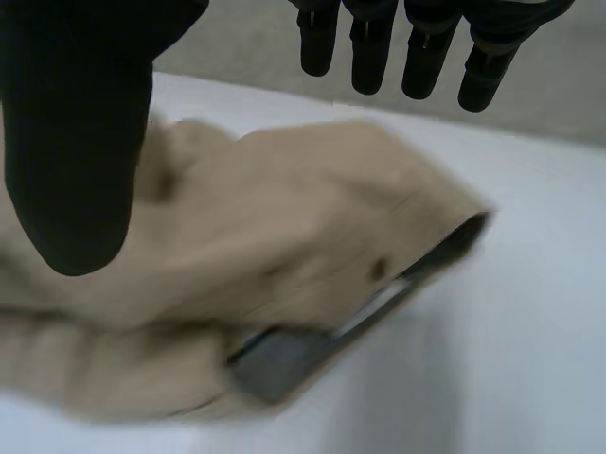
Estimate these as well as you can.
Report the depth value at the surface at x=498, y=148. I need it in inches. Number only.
22.4

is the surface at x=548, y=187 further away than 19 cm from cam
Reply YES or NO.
YES

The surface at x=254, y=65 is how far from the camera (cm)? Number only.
79.0

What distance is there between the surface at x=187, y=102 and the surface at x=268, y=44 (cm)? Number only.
20.1

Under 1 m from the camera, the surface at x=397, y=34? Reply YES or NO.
YES

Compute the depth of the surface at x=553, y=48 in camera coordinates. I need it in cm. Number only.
55.1

